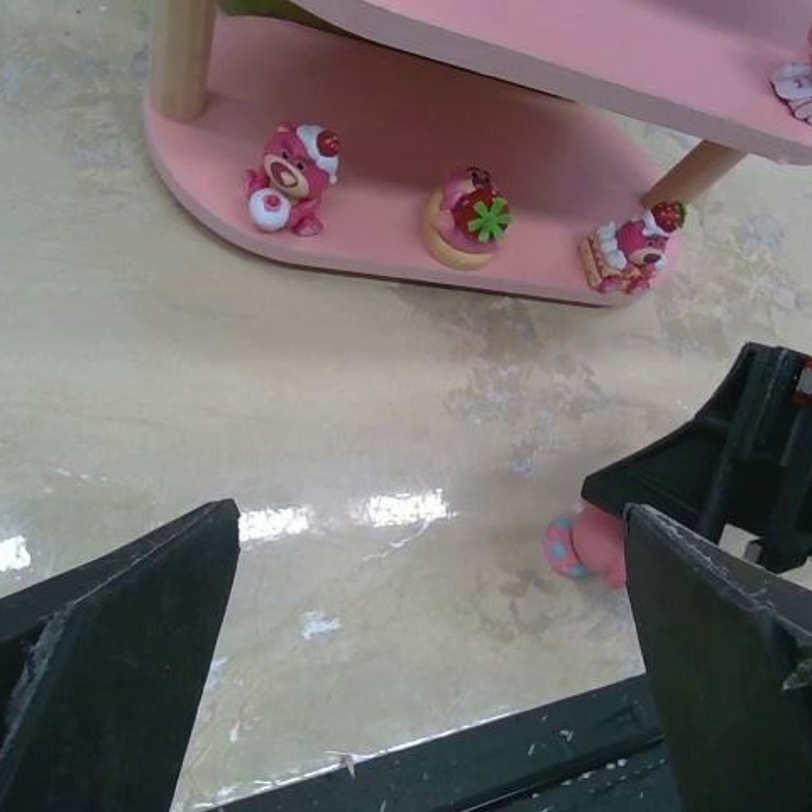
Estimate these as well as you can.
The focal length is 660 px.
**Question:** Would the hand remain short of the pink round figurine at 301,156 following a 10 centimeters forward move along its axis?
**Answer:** yes

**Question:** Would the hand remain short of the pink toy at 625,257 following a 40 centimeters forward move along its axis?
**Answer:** no

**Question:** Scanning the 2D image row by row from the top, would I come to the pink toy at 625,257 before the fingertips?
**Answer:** Yes.

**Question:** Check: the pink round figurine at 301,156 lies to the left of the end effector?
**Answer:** yes

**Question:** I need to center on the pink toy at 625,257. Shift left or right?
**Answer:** Right, I think.

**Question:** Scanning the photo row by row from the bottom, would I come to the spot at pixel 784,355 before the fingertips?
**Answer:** No.

